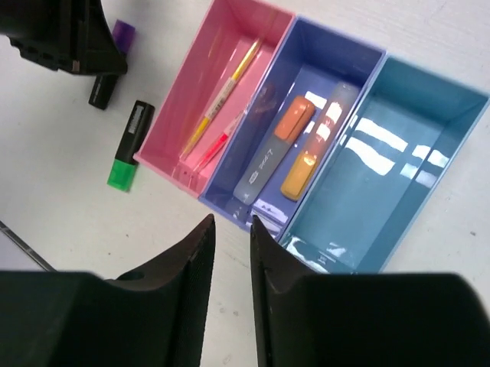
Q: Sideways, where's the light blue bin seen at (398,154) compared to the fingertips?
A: 14.4 cm to the right
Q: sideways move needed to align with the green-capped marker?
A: 13.0 cm to the left
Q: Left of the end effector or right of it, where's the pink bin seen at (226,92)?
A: left
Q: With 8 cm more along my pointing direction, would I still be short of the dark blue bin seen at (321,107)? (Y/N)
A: Y
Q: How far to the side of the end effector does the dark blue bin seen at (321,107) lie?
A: 8.0 cm to the right
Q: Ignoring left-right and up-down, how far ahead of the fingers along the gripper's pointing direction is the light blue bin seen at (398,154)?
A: 11.4 cm
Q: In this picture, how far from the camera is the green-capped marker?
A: 34.2 cm
